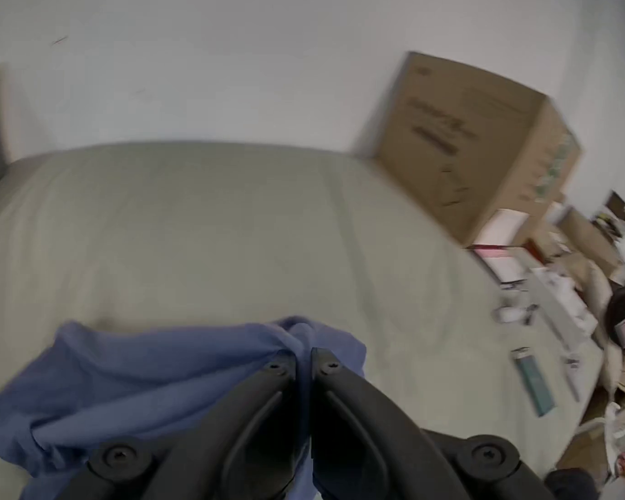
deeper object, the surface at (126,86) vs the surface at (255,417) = The surface at (126,86)
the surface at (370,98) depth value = 88.4 cm
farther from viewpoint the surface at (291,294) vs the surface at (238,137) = The surface at (238,137)
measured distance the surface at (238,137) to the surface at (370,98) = 52.6 cm
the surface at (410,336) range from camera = 38.1 cm
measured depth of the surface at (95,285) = 29.0 cm
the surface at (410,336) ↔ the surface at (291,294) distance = 20.1 cm
